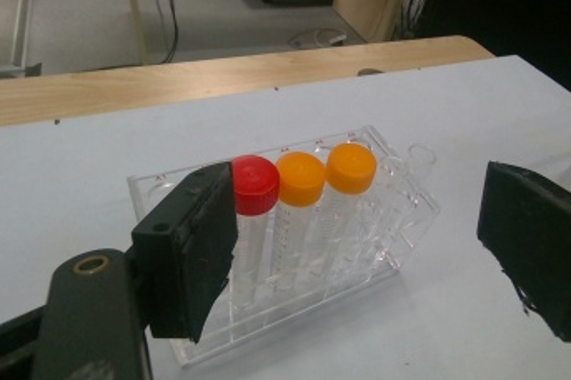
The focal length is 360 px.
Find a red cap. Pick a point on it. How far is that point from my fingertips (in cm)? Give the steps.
Where the fingertips would meet: at (353, 186), depth ≈ 11.2 cm
Red cap: at (255, 175), depth ≈ 12.9 cm
Ahead = object depth - fingertip depth = 12.9 - 11.2 = 1.7 cm
Right of the fingertips ≈ -3.3 cm
Down from the fingertips ≈ -0.4 cm
Total distance = sqrt(ahead^2 + right^2 + down^2) = sqrt(1.7^2 + (-3.3)^2 + (-0.4)^2) = 3.7 cm
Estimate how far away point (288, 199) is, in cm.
14.1
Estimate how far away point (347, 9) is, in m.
2.166
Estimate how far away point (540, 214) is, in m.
0.079
